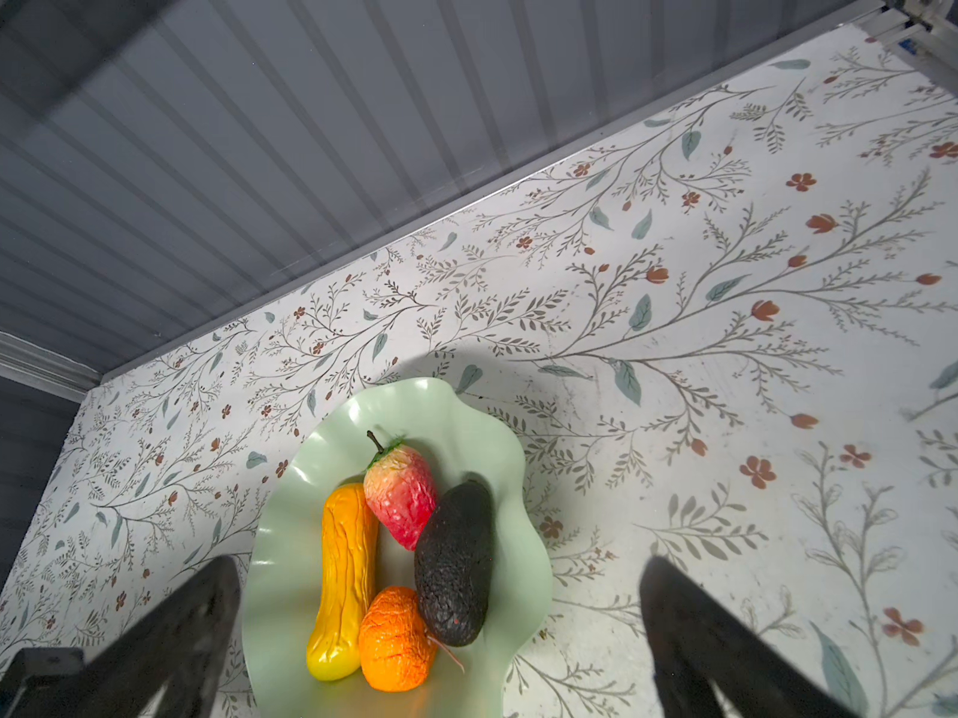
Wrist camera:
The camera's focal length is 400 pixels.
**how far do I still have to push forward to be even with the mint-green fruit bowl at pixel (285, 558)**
154 millimetres.

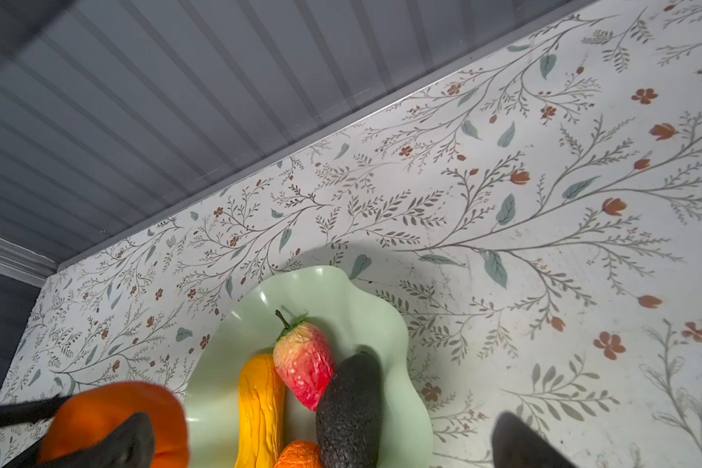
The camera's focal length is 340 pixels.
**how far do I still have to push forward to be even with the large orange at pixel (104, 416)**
60 millimetres.

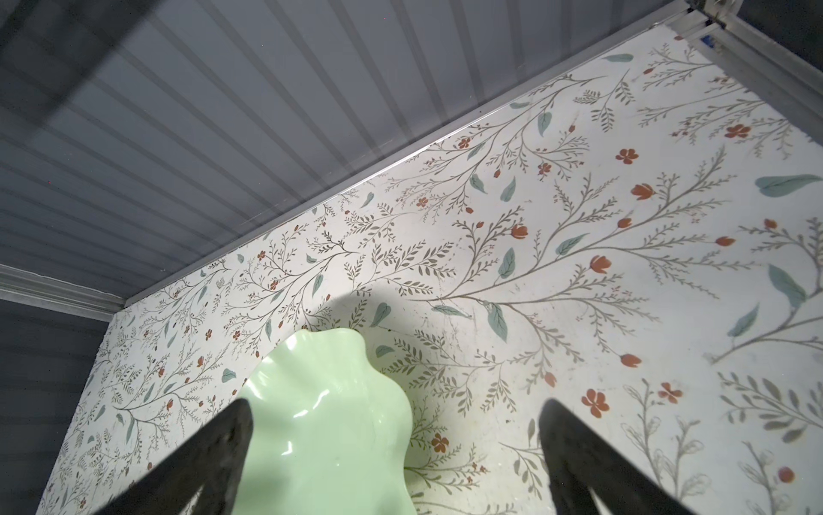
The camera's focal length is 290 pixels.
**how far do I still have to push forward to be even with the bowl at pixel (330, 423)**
134 millimetres.

